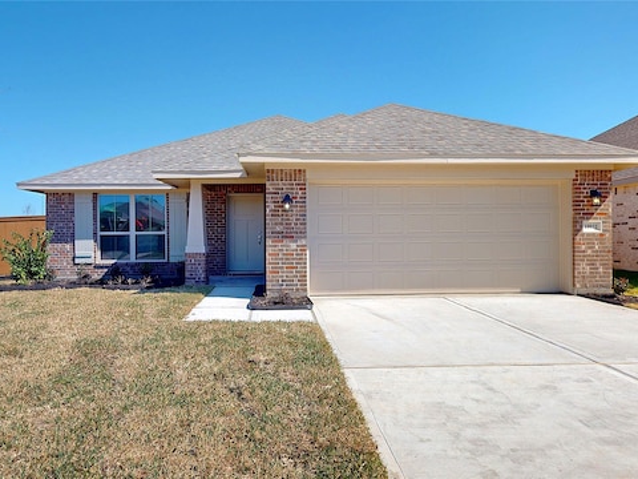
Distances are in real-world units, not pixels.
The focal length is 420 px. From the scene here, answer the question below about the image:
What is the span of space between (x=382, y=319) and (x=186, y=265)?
550 centimetres

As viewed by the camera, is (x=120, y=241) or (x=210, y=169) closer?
(x=210, y=169)

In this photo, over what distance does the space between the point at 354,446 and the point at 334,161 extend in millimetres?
5547

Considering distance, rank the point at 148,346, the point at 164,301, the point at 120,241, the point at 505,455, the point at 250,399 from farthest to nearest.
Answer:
the point at 120,241 → the point at 164,301 → the point at 148,346 → the point at 250,399 → the point at 505,455

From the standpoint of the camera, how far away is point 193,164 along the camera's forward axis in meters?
10.4

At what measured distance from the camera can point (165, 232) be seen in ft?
36.9

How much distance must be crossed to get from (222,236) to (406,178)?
211 inches

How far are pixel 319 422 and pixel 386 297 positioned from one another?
5.40 m

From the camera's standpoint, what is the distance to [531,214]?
28.0 ft

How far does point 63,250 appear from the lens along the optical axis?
11077mm

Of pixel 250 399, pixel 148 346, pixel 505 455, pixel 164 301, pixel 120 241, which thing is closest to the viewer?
pixel 505 455

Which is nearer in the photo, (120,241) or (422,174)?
(422,174)

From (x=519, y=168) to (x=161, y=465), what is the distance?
793 centimetres

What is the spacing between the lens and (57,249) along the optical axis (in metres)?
11.1

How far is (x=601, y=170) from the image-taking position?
833cm

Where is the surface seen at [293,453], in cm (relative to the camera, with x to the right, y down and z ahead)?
(-17, 137, 267)

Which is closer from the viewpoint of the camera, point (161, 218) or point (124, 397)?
point (124, 397)

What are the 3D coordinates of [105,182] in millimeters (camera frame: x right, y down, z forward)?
(-5640, -1493, 10719)

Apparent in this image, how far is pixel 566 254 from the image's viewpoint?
332 inches

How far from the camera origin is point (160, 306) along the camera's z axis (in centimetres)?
717

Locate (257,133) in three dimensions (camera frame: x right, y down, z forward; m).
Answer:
(-2.03, -3.45, 13.51)

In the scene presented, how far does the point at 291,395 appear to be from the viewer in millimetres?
3504

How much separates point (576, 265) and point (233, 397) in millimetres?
7509
